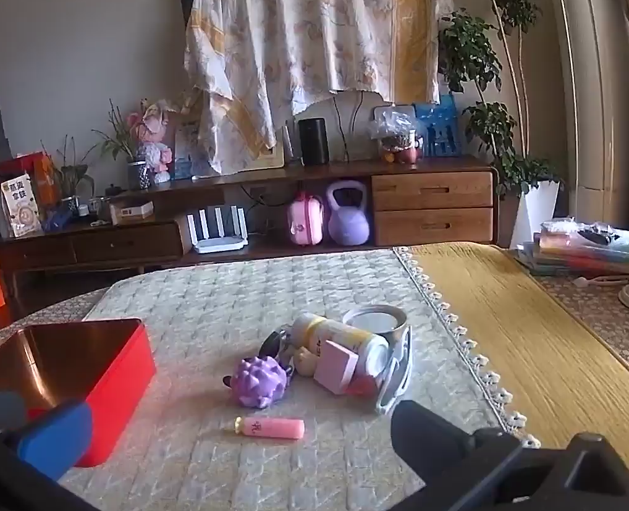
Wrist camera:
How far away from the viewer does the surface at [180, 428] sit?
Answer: 0.39m
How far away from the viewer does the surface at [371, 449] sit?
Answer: 0.35m
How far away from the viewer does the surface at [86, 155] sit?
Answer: 2.21m
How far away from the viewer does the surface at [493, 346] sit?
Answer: 0.48m
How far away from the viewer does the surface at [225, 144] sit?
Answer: 2.04m
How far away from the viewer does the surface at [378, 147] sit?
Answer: 2.07m
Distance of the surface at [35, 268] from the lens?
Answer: 2.08m
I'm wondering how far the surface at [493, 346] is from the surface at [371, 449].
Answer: 0.21m
